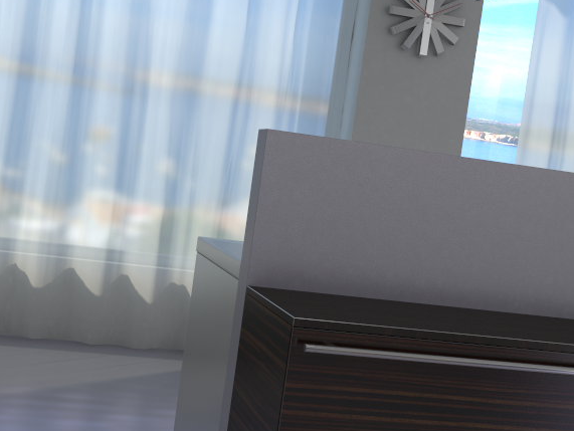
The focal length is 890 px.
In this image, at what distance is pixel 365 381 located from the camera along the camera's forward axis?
84.0 inches

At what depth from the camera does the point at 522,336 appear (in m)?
2.30

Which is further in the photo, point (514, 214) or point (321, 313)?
point (514, 214)

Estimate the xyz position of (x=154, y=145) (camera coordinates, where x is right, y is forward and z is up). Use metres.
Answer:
(-0.80, 5.35, 0.43)

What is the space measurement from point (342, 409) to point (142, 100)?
3.54 metres

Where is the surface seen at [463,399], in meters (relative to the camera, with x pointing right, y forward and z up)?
(0.43, 2.21, -0.45)

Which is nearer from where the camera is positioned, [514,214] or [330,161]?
[330,161]

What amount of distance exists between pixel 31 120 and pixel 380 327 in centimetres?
358

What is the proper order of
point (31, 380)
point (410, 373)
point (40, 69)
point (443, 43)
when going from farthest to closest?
point (443, 43) → point (40, 69) → point (31, 380) → point (410, 373)

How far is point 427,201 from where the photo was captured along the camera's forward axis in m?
2.66

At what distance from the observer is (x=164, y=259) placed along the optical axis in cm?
540

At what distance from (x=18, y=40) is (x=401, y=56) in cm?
234

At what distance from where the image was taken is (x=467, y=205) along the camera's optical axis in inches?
106

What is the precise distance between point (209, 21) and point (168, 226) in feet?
4.19

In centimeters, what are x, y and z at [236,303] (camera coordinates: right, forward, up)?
(-15, 261, -26)

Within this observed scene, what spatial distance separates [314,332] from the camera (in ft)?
6.85

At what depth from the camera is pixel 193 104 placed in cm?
541

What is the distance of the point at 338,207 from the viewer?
2.58m

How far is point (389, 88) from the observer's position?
18.6 ft

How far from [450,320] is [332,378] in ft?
1.44

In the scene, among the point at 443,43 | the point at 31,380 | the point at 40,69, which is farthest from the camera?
the point at 443,43

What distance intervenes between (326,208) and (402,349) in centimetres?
56

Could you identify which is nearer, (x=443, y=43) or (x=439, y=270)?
(x=439, y=270)
